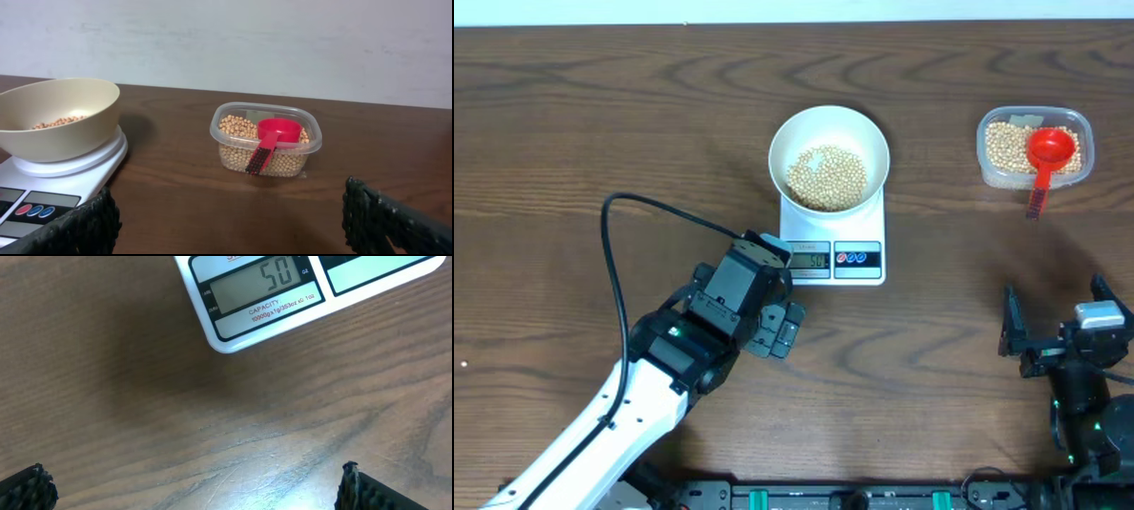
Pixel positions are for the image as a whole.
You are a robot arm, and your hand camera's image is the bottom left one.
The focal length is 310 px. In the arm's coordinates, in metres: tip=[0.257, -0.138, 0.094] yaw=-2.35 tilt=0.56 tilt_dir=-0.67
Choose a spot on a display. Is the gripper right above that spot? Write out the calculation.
Display: pixel (257, 284)
Going straight down, the gripper lands at: (205, 449)
Offset right in the image ≈ 0.032 m
Offset up in the image ≈ 0.099 m
Image right, in the arm's axes = (cos(yaw), sin(yaw)) = (cos(-2.35), sin(-2.35)) = (-0.703, -0.711)
Image up, in the arm's axes = (-sin(yaw), cos(yaw)) = (0.711, -0.703)
Move = offset right * image right + offset up * image up = 0.032 * (-0.703, -0.711) + 0.099 * (0.711, -0.703) = (0.048, -0.092) m
Goal = tip + move = (0.257, -0.138) + (0.048, -0.092) = (0.305, -0.230) m
Distance to move = sqrt(0.048^2 + (-0.092)^2) = 0.104 m
Lined up (within 0.02 m)? 0.104 >= 0.02, so no
